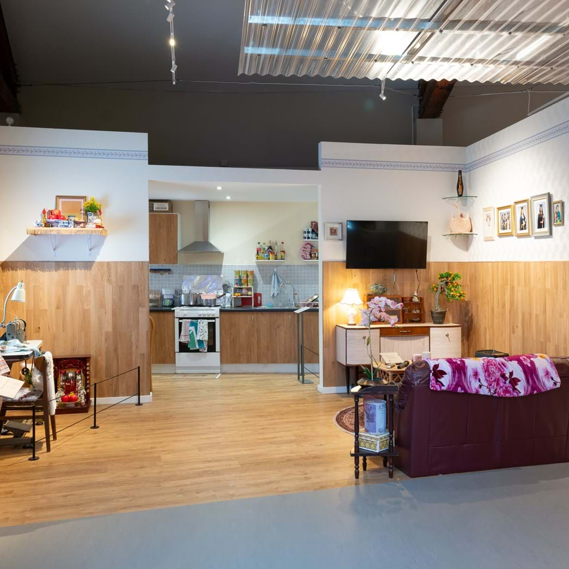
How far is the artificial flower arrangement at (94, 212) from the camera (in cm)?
541.0
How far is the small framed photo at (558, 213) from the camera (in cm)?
462.1
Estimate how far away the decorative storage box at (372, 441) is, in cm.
344.5
